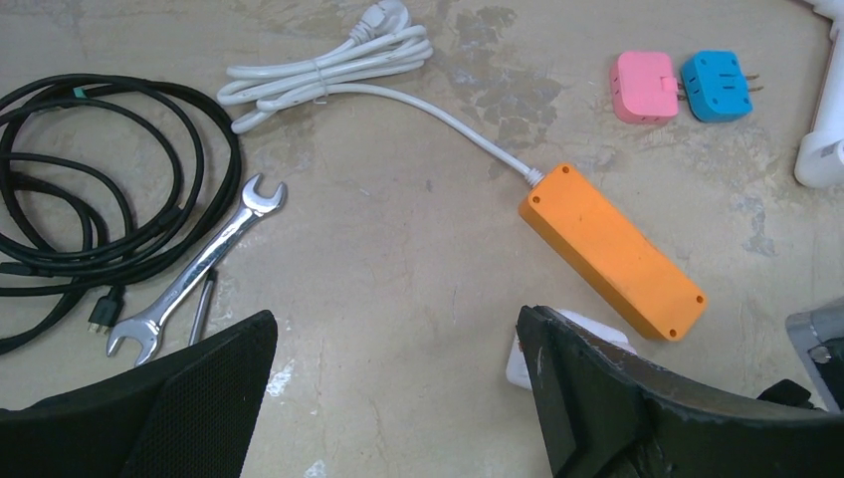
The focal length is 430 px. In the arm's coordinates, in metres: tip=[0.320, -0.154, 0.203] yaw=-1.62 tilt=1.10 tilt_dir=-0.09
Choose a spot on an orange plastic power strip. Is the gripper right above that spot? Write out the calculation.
Orange plastic power strip: at (628, 271)
Where the gripper would land: (396, 336)
Error right in the image ≈ 0.176 m
Error up in the image ≈ 0.048 m
Image right, in the arm's axes = (cos(yaw), sin(yaw)) = (cos(-1.62), sin(-1.62)) = (-0.049, -0.999)
Image up, in the arm's axes = (-sin(yaw), cos(yaw)) = (0.999, -0.049)
Move = error right × image right + error up × image up = 0.176 × (-0.049, -0.999) + 0.048 × (0.999, -0.049) = (0.039, -0.178) m
New position = tip + move = (0.320, -0.154) + (0.039, -0.178) = (0.359, -0.332) m
Length of the move = √(0.039² + (-0.178)²) = 0.182 m
Lined up (within 0.02 m)? 0.182 ≥ 0.02, so no
